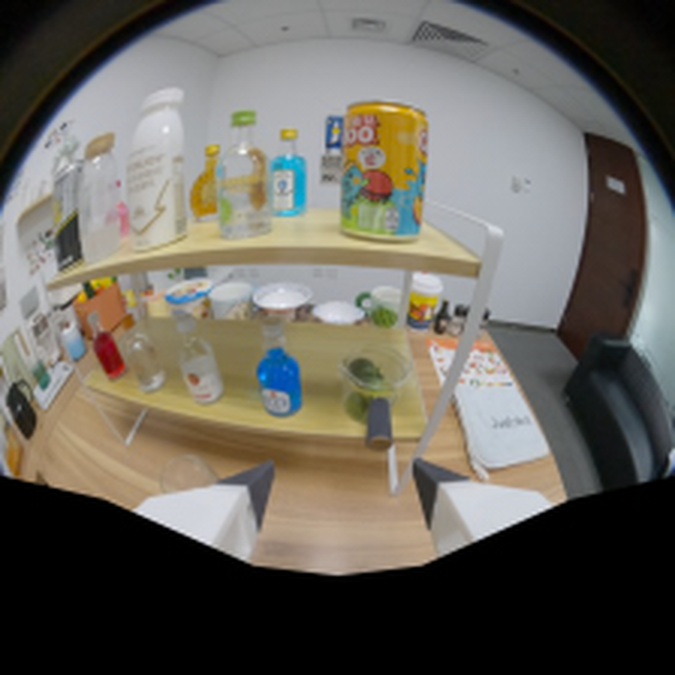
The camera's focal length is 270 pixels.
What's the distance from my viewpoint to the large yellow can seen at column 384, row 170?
12.4 centimeters

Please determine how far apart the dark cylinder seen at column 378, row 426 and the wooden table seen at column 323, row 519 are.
20.9 centimeters

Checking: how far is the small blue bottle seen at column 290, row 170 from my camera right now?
21.2 centimeters

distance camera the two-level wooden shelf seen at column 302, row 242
14.8 centimeters

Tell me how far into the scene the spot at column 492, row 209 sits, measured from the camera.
163.7 centimeters

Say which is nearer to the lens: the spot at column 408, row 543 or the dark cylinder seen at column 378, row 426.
the dark cylinder seen at column 378, row 426

